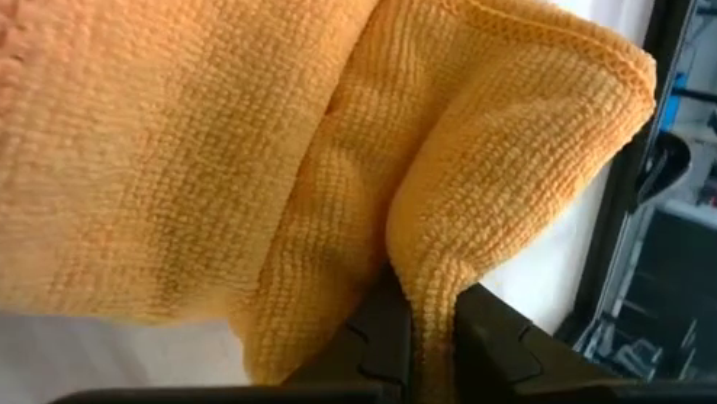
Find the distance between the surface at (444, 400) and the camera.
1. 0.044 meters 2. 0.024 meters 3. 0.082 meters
3

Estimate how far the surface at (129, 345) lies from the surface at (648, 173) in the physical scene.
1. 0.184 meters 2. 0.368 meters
2

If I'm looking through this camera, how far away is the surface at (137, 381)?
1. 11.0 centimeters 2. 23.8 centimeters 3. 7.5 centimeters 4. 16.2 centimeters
1

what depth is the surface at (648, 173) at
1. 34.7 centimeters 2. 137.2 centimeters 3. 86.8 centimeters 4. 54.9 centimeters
1

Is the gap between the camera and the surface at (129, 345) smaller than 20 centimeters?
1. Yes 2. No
1

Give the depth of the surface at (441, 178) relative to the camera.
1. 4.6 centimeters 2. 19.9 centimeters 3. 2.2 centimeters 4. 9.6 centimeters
4

